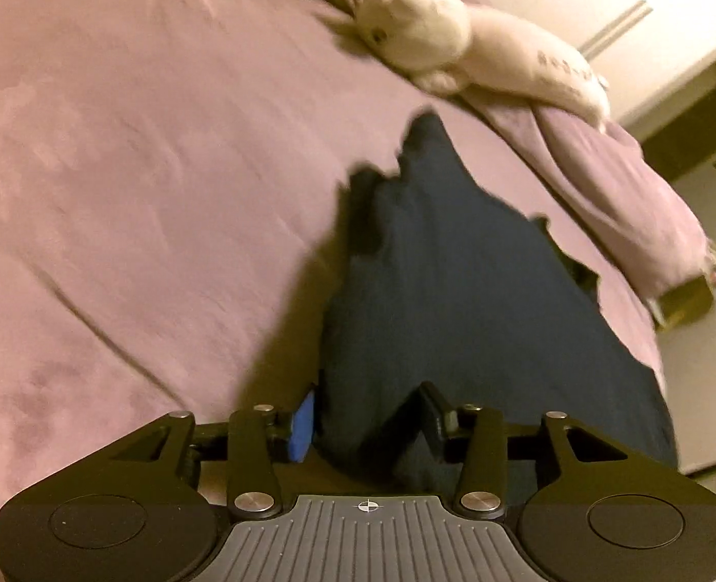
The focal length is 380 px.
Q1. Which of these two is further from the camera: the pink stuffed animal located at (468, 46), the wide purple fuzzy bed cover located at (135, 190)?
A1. The pink stuffed animal.

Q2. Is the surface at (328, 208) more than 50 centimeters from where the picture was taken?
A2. No.

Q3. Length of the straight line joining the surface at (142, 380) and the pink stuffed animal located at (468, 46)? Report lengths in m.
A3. Around 0.631 meters.

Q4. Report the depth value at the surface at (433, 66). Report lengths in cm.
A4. Around 54.2 centimeters.

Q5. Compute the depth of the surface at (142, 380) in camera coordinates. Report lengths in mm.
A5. Around 174 millimeters.

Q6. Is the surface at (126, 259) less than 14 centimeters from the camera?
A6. No.

